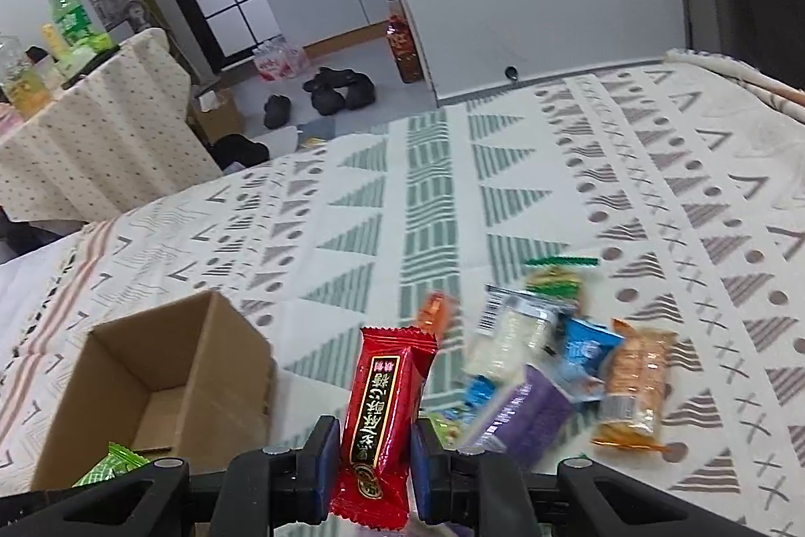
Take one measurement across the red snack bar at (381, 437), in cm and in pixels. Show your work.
True size ≈ 5.9 cm
Edge pixels: (366, 528), (401, 328)
Size in pixels = sqrt((401 - 366)^2 + (528 - 328)^2) = 203 px
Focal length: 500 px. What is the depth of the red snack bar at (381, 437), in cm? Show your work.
Depth = focal length * true size / size in pixels = 500 * 5.9 / 203 = 14.5 cm
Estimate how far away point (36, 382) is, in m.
0.56
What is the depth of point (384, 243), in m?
0.50
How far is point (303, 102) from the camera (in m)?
2.10
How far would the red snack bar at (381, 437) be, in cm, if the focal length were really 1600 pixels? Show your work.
Depth = focal length * true size / size in pixels = 1600 * 5.9 / 203 = 46.5 cm
